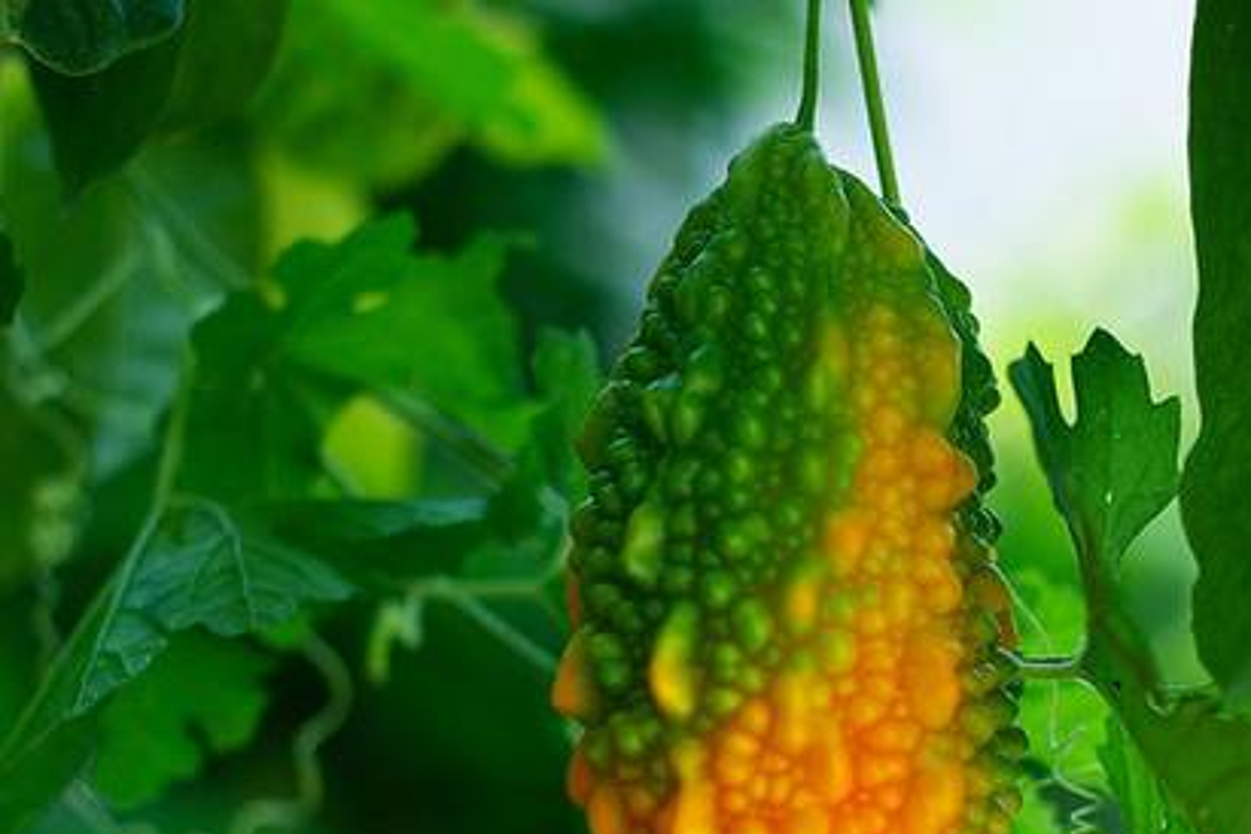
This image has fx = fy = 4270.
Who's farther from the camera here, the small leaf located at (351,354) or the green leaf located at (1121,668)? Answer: the small leaf
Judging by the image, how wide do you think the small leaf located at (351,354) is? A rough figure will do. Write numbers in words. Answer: forty-eight millimetres
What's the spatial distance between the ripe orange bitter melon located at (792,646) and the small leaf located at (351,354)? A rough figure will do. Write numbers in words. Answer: two hundred nineteen millimetres
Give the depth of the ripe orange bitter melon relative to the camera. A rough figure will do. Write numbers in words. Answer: five hundred twenty millimetres
